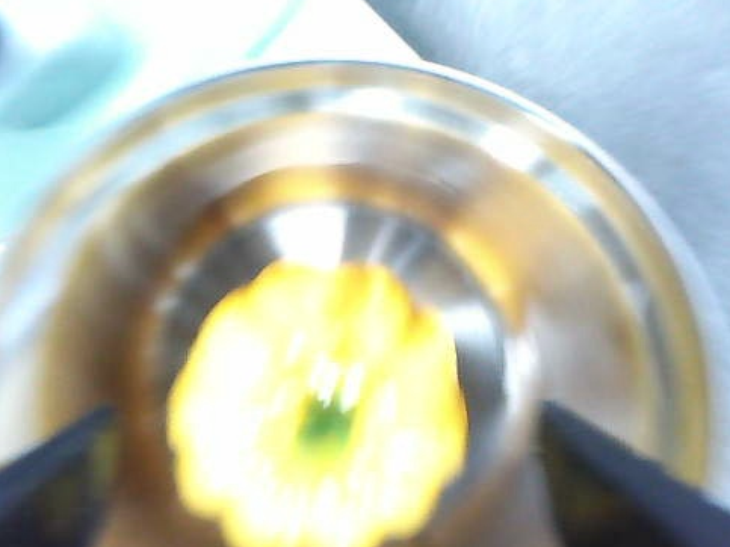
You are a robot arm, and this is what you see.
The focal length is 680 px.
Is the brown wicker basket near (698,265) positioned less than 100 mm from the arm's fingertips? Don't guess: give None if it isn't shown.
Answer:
None
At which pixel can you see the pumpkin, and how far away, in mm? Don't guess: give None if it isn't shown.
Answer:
(313,419), 167 mm
